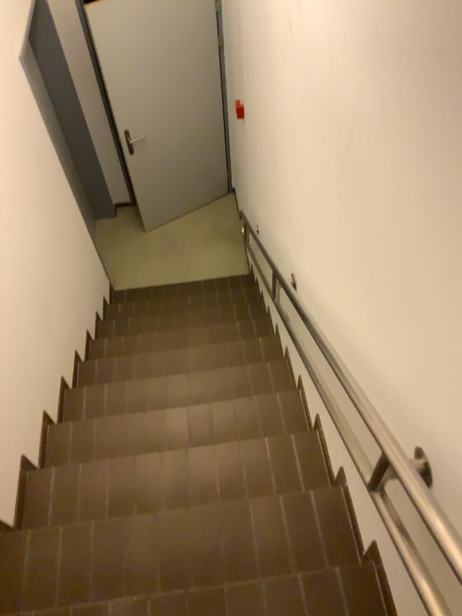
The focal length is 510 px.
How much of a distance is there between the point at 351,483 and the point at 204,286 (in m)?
2.75

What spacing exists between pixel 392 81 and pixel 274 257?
188 cm

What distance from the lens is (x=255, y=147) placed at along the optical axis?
292 centimetres

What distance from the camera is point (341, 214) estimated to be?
4.37 feet

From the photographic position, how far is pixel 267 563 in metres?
1.59

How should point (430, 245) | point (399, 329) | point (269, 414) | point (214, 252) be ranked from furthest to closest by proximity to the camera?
point (214, 252)
point (269, 414)
point (399, 329)
point (430, 245)

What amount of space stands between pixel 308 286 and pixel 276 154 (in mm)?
654

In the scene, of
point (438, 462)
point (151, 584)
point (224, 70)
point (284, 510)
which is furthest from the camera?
point (224, 70)

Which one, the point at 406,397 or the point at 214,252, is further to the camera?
the point at 214,252

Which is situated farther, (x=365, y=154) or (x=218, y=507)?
(x=218, y=507)

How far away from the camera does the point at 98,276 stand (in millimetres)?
3850

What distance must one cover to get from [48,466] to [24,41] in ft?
6.59

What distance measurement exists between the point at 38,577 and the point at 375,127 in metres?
1.59

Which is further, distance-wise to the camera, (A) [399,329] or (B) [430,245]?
(A) [399,329]

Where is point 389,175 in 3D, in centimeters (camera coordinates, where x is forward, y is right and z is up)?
(96, 30, 24)

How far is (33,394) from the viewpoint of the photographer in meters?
2.19

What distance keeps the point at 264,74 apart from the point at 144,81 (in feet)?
5.77

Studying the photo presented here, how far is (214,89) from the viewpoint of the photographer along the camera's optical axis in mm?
4129

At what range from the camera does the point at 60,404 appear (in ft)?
8.23

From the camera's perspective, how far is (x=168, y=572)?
5.11ft

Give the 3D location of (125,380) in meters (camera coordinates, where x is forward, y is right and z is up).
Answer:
(2.81, -0.58, -0.43)

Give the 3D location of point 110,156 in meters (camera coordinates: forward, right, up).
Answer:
(4.36, -1.02, 1.24)

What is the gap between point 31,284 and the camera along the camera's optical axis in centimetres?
233
